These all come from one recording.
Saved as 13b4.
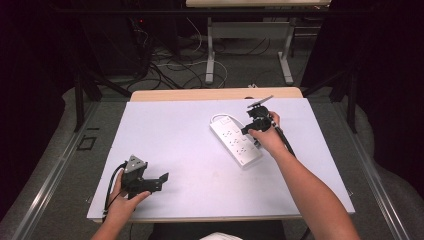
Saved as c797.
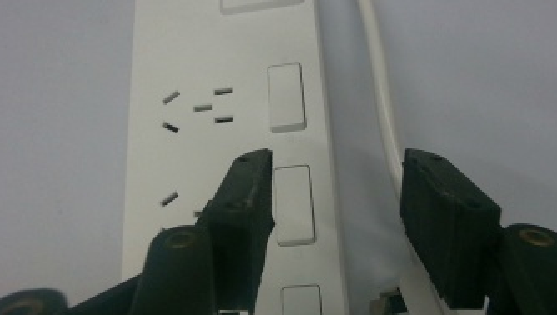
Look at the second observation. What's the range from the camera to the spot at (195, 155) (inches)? approx. 6.0 inches
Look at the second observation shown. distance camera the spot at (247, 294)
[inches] approx. 2.9 inches
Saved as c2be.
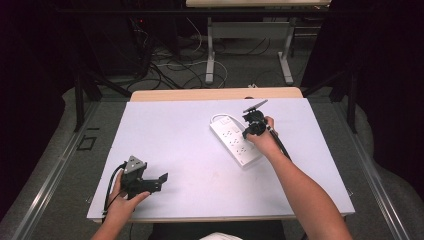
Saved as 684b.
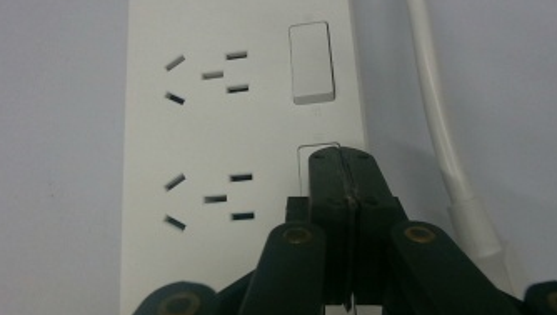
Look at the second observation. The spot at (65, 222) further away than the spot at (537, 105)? yes
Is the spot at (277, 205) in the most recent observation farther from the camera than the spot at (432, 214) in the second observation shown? yes
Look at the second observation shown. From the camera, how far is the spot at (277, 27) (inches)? approx. 6.3 inches
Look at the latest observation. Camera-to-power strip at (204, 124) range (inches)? approx. 5.1 inches
